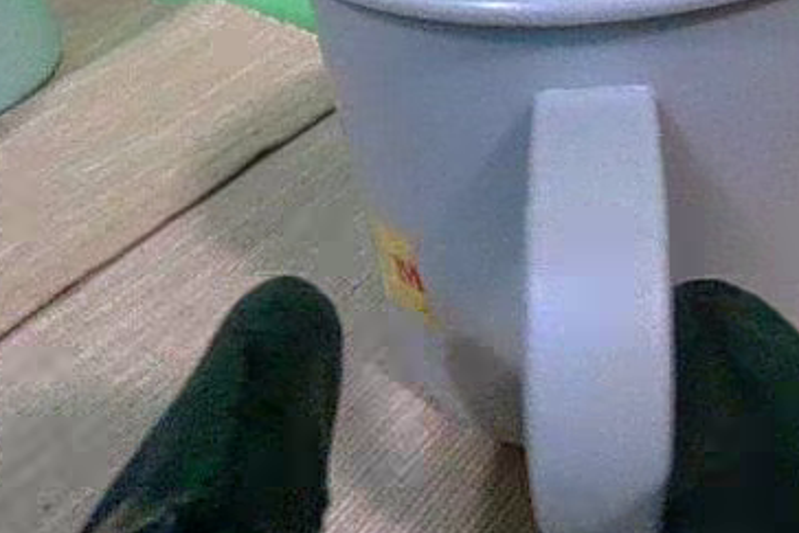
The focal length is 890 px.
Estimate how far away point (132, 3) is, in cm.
35.0
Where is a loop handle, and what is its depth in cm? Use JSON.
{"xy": [620, 110], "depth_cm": 9.3}
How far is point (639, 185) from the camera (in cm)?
8.3
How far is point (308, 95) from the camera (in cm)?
27.0
